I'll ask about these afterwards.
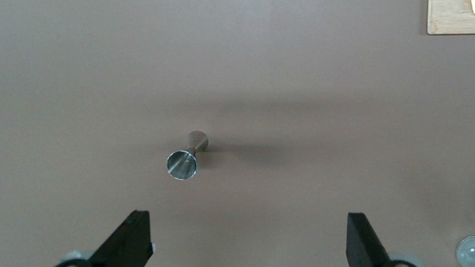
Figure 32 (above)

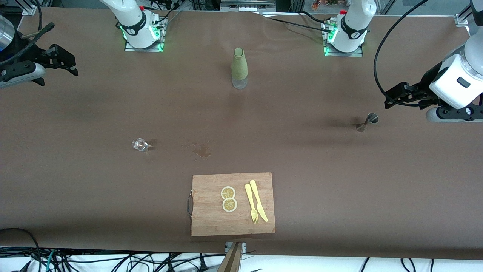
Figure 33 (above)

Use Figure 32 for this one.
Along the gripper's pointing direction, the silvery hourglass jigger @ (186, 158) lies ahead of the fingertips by 35.3 cm.
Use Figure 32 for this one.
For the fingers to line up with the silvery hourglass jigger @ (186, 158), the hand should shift 12.3 cm to the left.
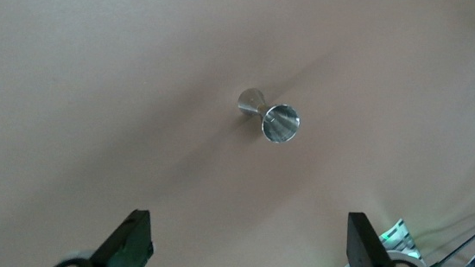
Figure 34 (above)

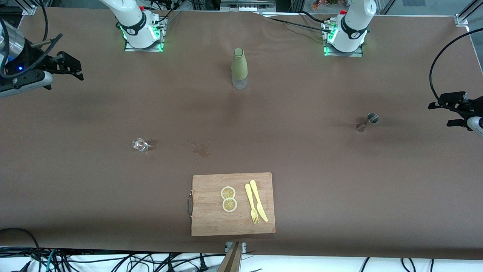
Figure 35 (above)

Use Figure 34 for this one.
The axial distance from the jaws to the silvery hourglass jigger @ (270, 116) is 24.1 cm.
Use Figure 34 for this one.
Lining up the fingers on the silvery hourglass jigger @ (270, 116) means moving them 0.9 cm to the right and 1.1 cm up.
